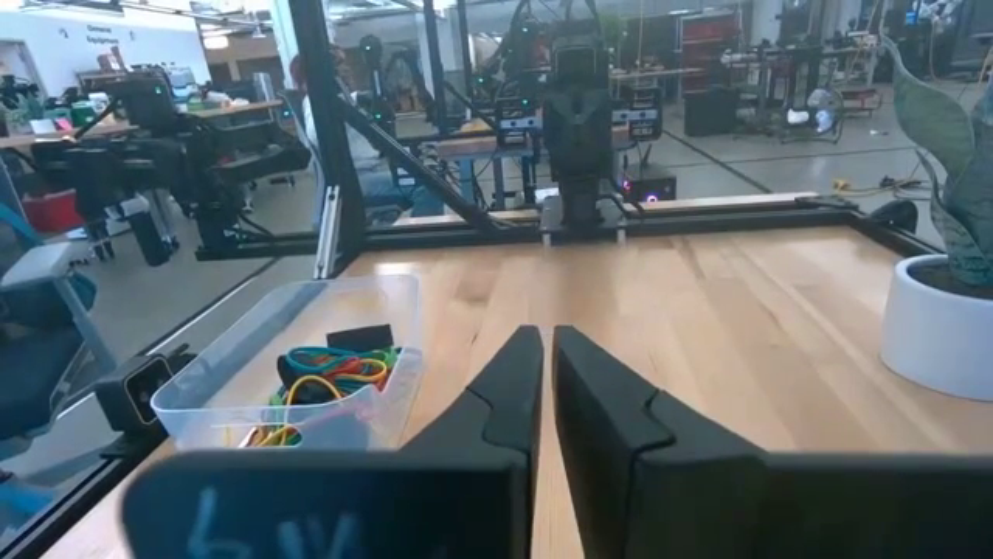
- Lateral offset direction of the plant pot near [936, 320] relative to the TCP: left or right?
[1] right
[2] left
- [1] right
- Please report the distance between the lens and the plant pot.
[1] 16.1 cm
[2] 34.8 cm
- [2] 34.8 cm
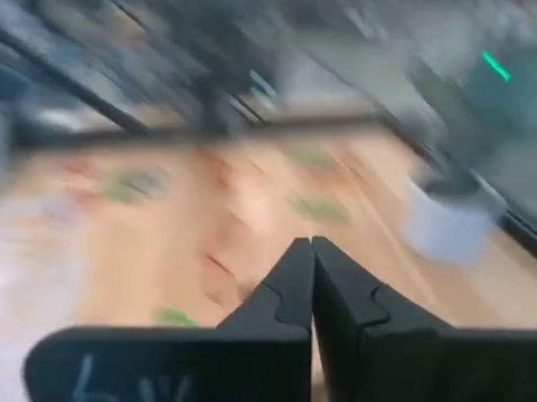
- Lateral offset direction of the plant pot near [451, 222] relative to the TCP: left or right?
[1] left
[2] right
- [2] right
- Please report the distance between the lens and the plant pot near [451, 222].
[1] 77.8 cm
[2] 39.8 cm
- [2] 39.8 cm
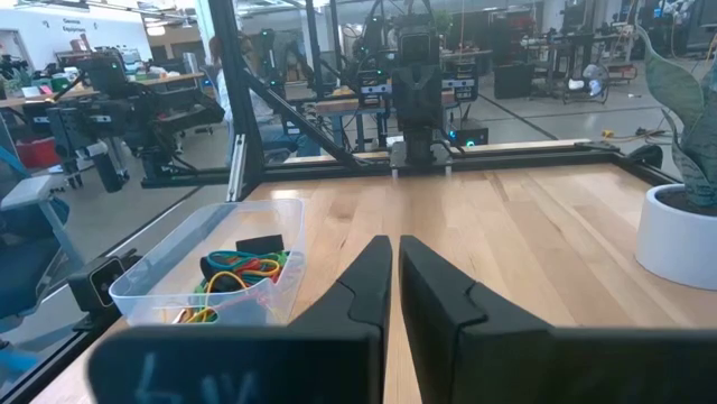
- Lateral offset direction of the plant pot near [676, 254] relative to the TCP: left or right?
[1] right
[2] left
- [1] right
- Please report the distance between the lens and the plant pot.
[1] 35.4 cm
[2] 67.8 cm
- [1] 35.4 cm
